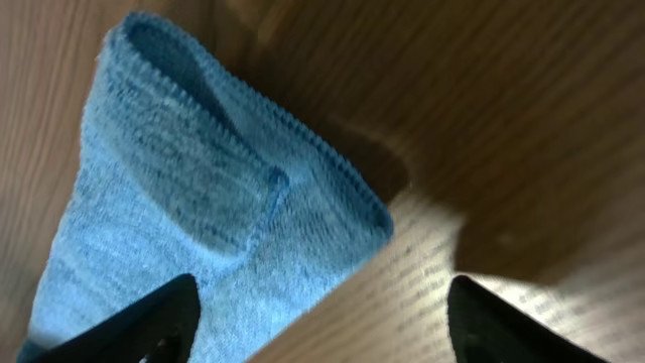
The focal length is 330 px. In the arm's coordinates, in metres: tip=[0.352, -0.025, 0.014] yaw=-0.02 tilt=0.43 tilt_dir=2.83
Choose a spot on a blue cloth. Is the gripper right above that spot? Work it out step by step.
Blue cloth: pixel (218, 197)
Spot straight below the gripper: (328, 287)
Gap right in the image ≈ -0.036 m
Gap up in the image ≈ 0.025 m
Image right, in the arm's axes = (cos(yaw), sin(yaw)) = (cos(-0.02), sin(-0.02)) = (1.000, -0.020)
Image up, in the arm's axes = (-sin(yaw), cos(yaw)) = (0.020, 1.000)
Move = gap right × image right + gap up × image up = -0.036 × (1.000, -0.020) + 0.025 × (0.020, 1.000) = (-0.035, 0.026) m
New position = tip + move = (0.352, -0.025) + (-0.035, 0.026) = (0.317, 0.001) m
Distance to move = √((-0.035)² + 0.026²) = 0.044 m
Lined up (within 0.02 m)? 0.044 ≥ 0.02, so no
